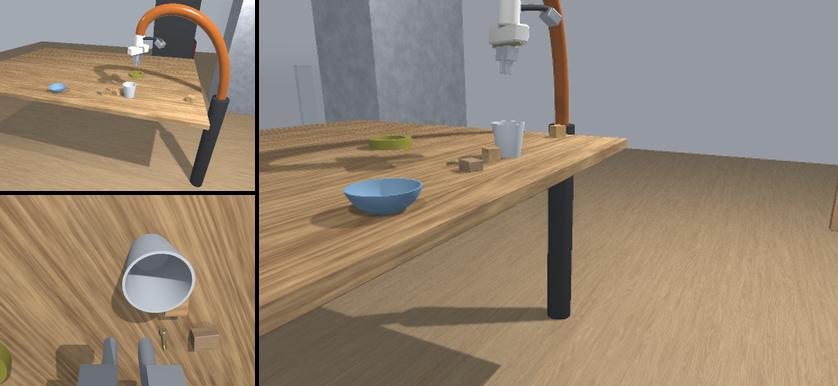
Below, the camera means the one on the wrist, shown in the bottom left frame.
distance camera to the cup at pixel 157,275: 34 cm
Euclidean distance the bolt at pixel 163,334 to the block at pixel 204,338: 6 cm
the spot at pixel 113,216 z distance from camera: 31 cm
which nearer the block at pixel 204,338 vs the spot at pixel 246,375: The block at pixel 204,338
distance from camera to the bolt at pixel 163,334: 40 cm
